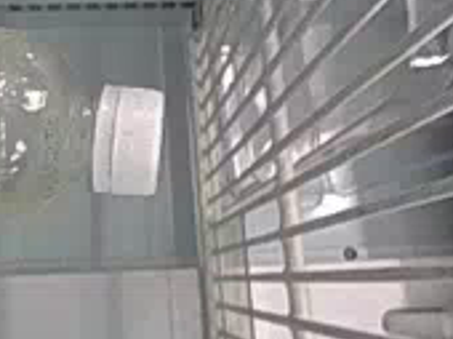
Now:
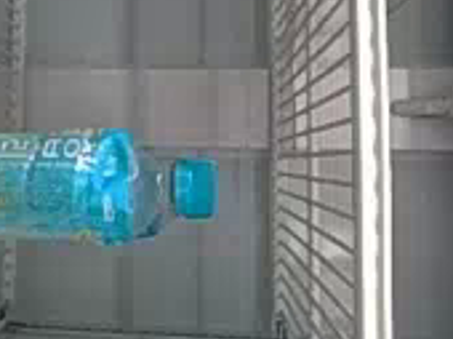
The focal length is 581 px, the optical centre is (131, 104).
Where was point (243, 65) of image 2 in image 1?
[162, 265]
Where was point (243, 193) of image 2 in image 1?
out of view
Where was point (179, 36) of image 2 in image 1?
[62, 216]
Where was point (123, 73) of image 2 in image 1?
out of view
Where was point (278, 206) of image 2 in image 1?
out of view
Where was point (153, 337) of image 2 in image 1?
out of view
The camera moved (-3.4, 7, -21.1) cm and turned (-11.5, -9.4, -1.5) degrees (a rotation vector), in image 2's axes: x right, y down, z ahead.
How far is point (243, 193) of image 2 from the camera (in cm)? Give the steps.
Same point in image 1: out of view, so can't triangulate
Estimated depth: about 61.3 cm
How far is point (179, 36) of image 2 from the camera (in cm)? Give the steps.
Same point in image 1: (62, 216)
Lens distortion: small
Without the rotation = (62, 216) rotated by (11.5, 9.4, 1.5) degrees = (157, 97)
Shift in y = 97 - 36 = 61 px
Pixels from centre = 97 - 104 = -7 px
Depth = (focal length * move down - pixels from centre * move ahead) / shift = (581 * 7 - (-7) * (-21.1)) / 61 = (4067 - 147.7) / 61 = 3919.3 / 61 = 64.3 cm
